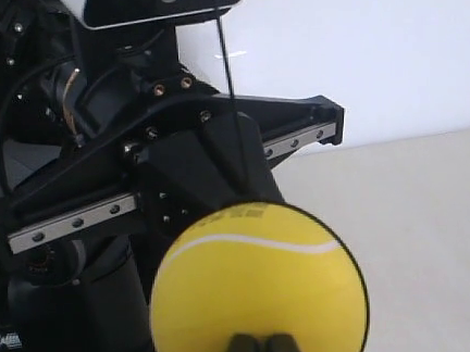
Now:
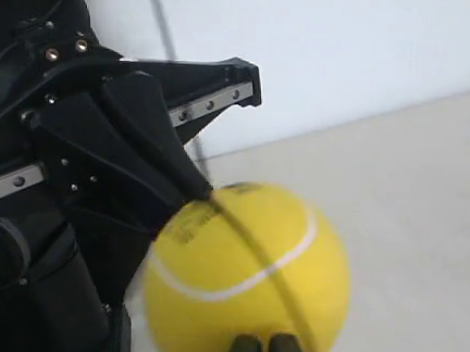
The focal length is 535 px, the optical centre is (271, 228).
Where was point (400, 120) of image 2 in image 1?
[469, 140]
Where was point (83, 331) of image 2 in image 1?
[126, 334]
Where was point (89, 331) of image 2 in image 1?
[133, 334]
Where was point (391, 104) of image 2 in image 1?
[460, 123]
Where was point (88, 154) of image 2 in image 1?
moved
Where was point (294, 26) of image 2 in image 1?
[369, 35]
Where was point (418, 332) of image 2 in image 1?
out of view
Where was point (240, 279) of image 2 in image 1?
moved
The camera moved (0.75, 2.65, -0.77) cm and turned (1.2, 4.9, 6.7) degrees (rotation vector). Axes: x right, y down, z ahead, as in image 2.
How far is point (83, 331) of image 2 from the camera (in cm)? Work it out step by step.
In image 1: (126, 334)
Lens distortion: small
With the camera's turn undone = (126, 334) rotated by (-1.2, -4.9, -6.7) degrees = (90, 368)
Parallax in y = 368 - 331 = 37 px
Pixels from centre = 368 - 228 = 140 px
Depth = (focal length · move down - pixels from centre · move ahead) / parallax = (535 · 2.65 - 140 · (-0.77)) / 37 = (1417.75 - (-107.8)) / 37 = 1525.55 / 37 = 41.2 cm
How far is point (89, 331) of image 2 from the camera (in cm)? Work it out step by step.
In image 1: (133, 334)
Lens distortion: small
With the camera's turn undone = (133, 334) rotated by (-1.2, -4.9, -6.7) degrees = (97, 367)
Parallax in y = 367 - 331 = 36 px
Pixels from centre = 367 - 228 = 139 px
Depth = (focal length · move down - pixels from centre · move ahead) / parallax = (535 · 2.65 - 139 · (-0.77)) / 36 = (1417.75 - (-107.03)) / 36 = 1524.78 / 36 = 42.4 cm
